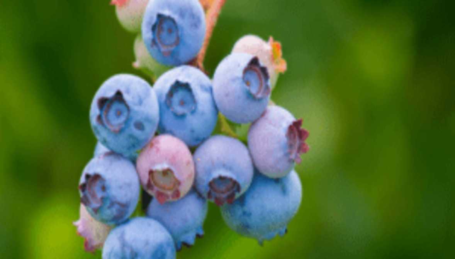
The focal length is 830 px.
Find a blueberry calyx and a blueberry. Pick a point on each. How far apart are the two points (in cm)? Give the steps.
Blueberry calyx: pixel (297, 141), depth ≈ 15.8 cm
Blueberry: pixel (124, 113), depth ≈ 15.1 cm
Offset in the image plane ≈ 3.2 cm
Depth offset = 15.8 - 15.1 = 0.7 cm
Total distance = √(offset in the image plane² + depth offset²) = √(3.2² + 0.7²) = 3.3 cm
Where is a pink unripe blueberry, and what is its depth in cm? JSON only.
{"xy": [277, 142], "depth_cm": 15.7}
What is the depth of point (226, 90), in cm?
15.5
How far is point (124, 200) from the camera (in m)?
0.153
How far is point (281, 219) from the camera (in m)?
0.164
